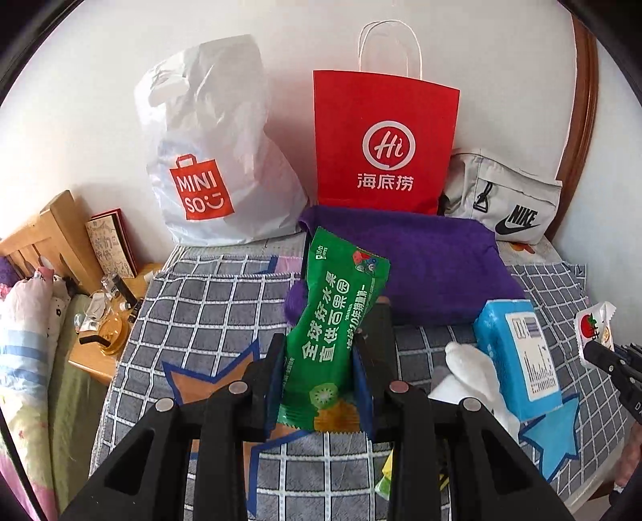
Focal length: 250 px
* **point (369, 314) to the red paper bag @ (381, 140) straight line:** 26.5 cm
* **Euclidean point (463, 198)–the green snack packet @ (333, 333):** 43.7 cm
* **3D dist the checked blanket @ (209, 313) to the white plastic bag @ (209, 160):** 20.2 cm
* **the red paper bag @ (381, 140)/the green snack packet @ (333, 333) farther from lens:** the red paper bag
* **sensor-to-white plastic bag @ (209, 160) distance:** 26.2 cm
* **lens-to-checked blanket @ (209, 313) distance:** 31.5 cm
